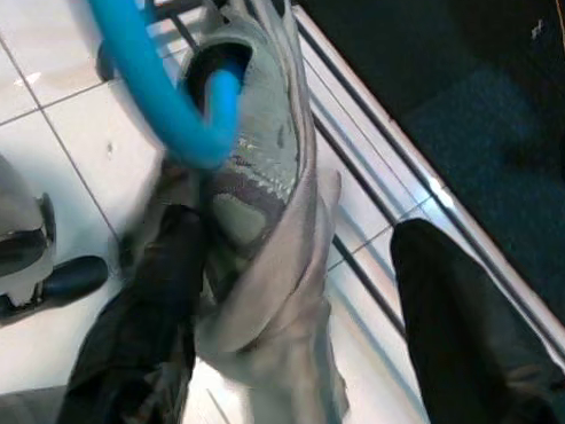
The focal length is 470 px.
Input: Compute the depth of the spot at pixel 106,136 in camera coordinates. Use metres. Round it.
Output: 0.81 metres
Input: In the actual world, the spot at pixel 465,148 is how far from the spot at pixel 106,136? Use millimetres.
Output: 704 millimetres
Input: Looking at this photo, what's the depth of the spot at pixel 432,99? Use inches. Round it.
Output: 38 inches
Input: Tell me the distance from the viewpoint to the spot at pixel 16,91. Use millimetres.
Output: 801 millimetres
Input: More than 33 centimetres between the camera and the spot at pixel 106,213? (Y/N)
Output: Y
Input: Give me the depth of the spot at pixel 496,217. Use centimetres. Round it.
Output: 92 centimetres
